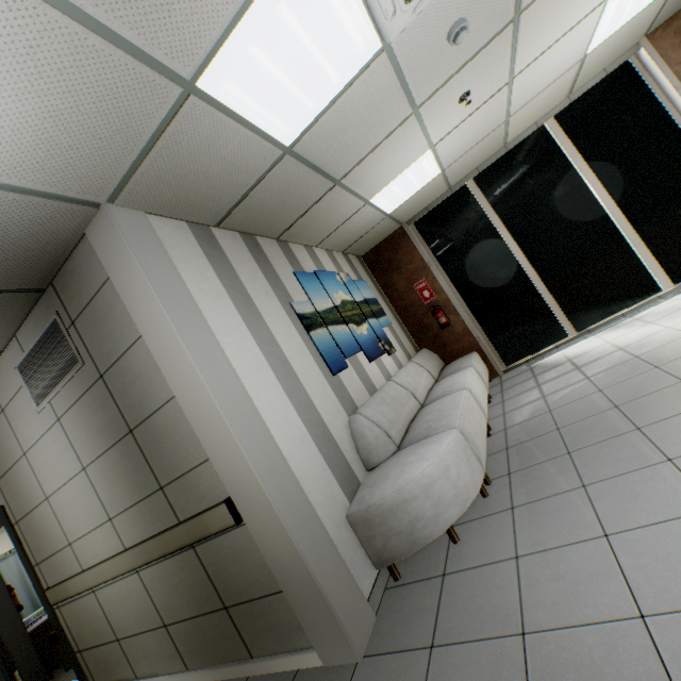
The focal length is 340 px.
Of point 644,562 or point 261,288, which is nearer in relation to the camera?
point 644,562

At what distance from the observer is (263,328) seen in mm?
3004

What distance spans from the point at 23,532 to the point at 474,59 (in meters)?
6.45

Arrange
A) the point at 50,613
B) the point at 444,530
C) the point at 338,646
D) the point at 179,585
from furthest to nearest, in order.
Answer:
the point at 50,613 → the point at 179,585 → the point at 444,530 → the point at 338,646

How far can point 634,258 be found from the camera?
5266 millimetres

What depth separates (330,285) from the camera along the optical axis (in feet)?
15.4

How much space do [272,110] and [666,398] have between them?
3.69 meters

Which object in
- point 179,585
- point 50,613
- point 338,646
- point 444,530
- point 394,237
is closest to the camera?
point 338,646

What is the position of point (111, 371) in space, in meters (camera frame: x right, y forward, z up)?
(-1.73, 2.58, -0.24)

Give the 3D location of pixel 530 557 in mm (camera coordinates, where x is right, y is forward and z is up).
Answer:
(1120, 2008, -1277)

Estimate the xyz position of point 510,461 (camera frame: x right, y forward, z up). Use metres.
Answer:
(1.57, 3.15, -1.12)

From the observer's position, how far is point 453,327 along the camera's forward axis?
249 inches

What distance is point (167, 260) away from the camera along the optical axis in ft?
8.10

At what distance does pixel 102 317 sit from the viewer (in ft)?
8.26

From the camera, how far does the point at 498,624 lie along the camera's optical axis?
173cm

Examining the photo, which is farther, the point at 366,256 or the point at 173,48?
the point at 366,256

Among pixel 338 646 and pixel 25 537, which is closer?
pixel 338 646

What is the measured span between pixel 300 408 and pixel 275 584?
120 cm

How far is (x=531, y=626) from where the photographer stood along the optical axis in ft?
5.34

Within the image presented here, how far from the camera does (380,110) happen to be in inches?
118

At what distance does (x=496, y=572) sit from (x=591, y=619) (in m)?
0.59

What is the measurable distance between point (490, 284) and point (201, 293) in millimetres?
5188

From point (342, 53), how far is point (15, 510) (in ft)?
17.1
